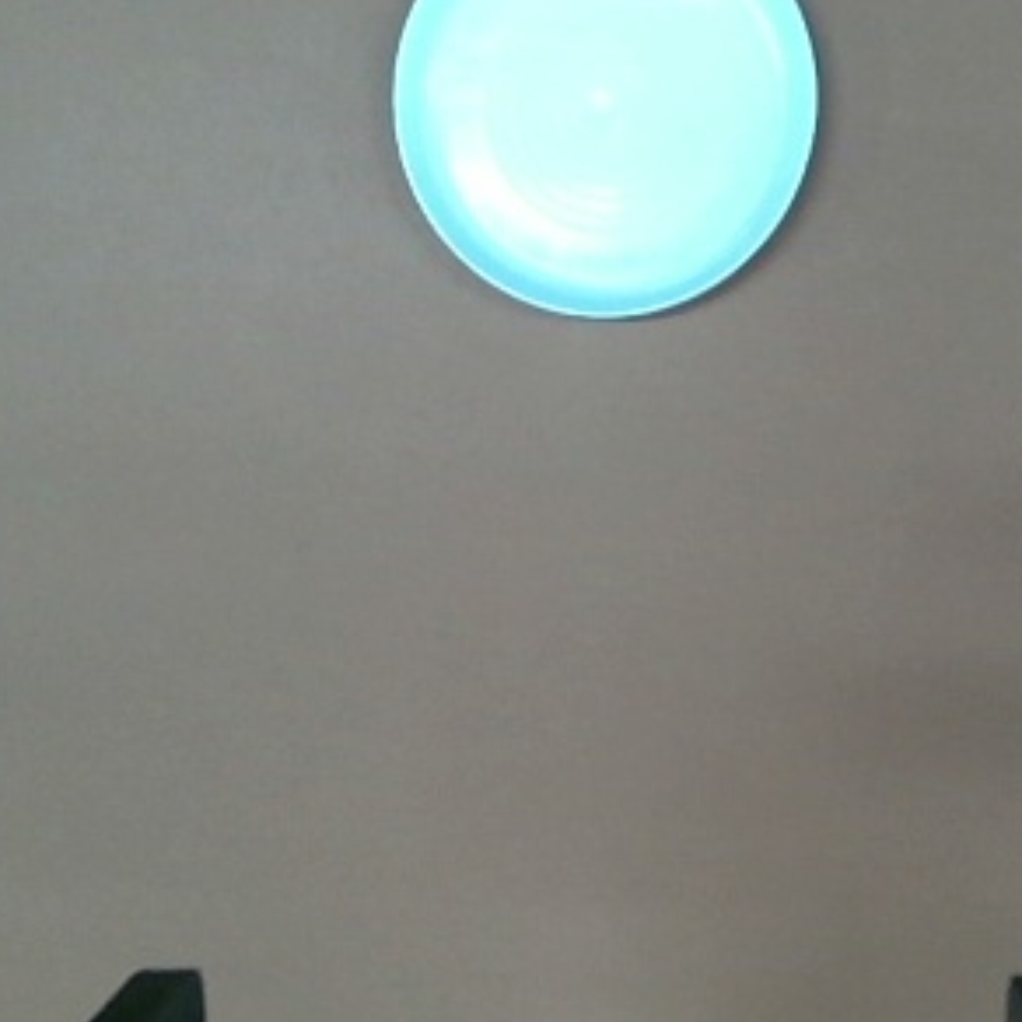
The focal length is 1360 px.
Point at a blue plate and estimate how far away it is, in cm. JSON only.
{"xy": [603, 78], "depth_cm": 59.8}
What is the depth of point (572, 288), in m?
0.61
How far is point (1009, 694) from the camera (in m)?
0.64
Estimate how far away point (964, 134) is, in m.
0.60
